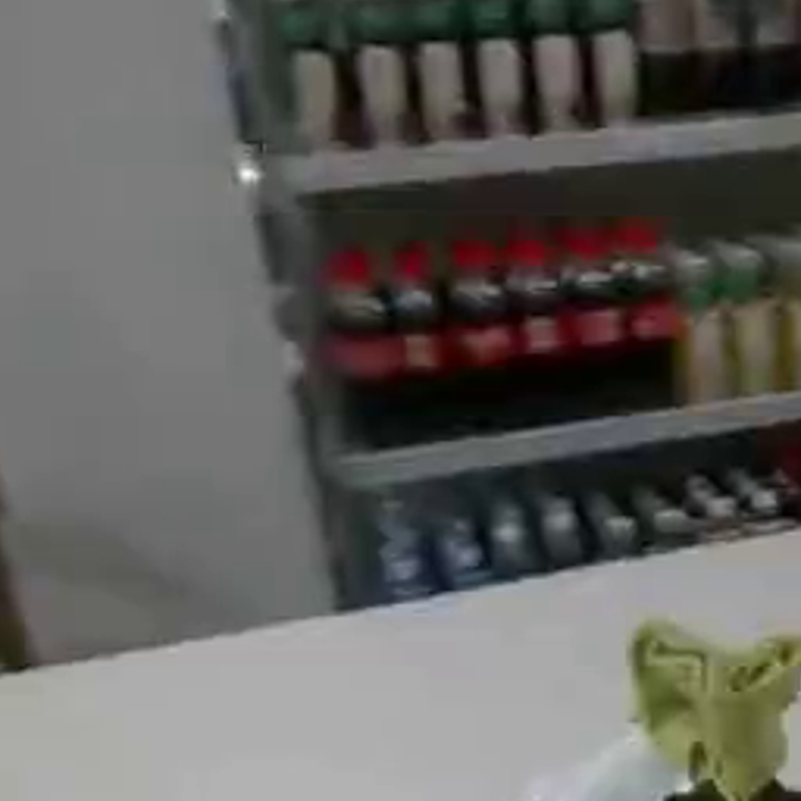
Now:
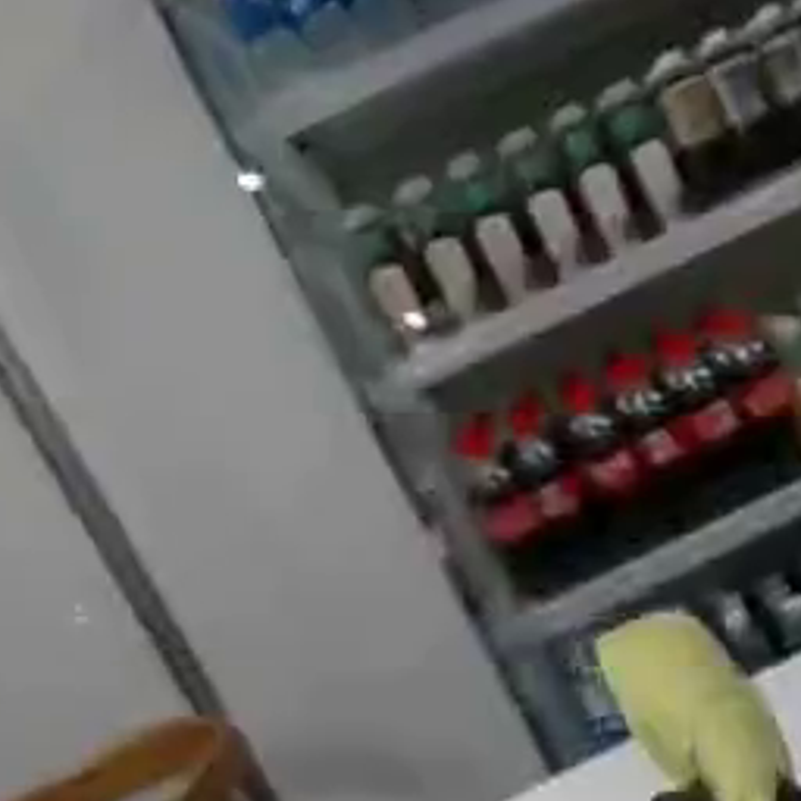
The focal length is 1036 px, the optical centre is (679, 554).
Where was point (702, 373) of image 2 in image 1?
[599, 277]
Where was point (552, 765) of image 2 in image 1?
[342, 604]
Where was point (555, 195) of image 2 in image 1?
[508, 48]
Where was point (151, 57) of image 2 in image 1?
out of view
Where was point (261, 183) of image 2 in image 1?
out of view
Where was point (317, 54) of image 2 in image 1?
out of view
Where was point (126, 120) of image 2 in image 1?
out of view
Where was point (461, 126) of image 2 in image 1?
out of view
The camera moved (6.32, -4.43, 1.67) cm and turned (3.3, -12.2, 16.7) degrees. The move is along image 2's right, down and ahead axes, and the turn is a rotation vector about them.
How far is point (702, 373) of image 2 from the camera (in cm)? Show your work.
Same point in image 1: (599, 277)
Lens distortion: small
Without the rotation = (599, 277) rotated by (-3.3, 12.2, -16.7) degrees = (750, 342)
Parallax in x = 750 − 702 = 48 px
Pixels from centre = 750 − 679 = 71 px
Depth = (focal length × move right − pixels from centre × move ahead) ÷ parallax = (1036 × 6.32 − 71 × 1.67) ÷ 48 = (6547.52 − 118.57) ÷ 48 = 6428.95 ÷ 48 = 133.9 cm
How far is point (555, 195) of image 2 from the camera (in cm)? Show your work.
Same point in image 1: (508, 48)
Lens distortion: small
Without the rotation = (508, 48) rotated by (-3.3, 12.2, -16.7) degrees = (606, 166)
Parallax in x = 606 − 555 = 51 px
Pixels from centre = 606 − 679 = -73 px
Depth = (focal length × move right − pixels from centre × move ahead) ÷ parallax = (1036 × 6.32 − (-73) × 1.67) ÷ 51 = (6547.52 − (-121.91)) ÷ 51 = 6669.43 ÷ 51 = 130.8 cm
